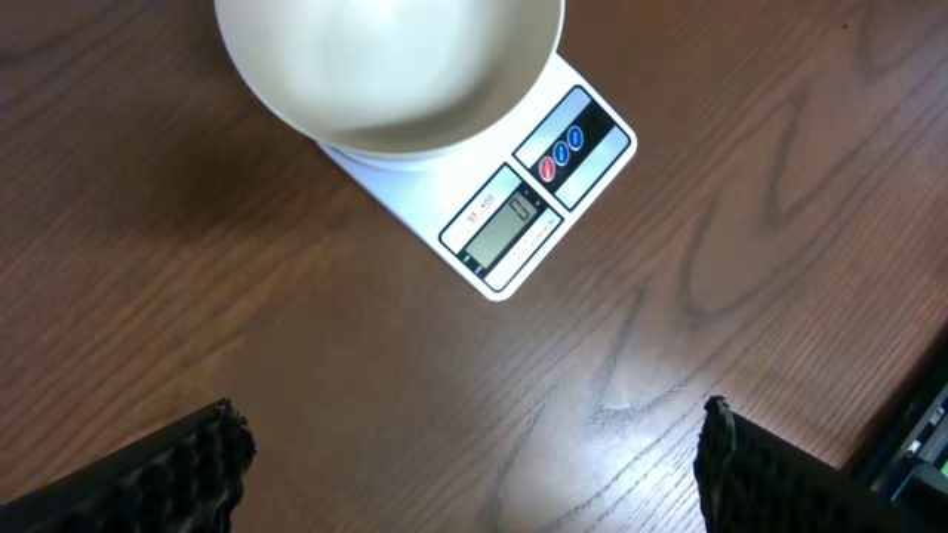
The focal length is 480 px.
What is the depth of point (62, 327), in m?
0.304
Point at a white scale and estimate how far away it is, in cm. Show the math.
Position in the image: (492, 200)
Opposite edges: (410, 228), (562, 59)
Apparent size = √((562 − 410)² + (228 − 59)²) = 227 px
True size ≈ 15.1 cm
Depth = focal length × true size ÷ apparent size = 480 × 15.1 ÷ 227 = 31.9 cm
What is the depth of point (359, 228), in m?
0.324
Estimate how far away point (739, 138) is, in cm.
35.0
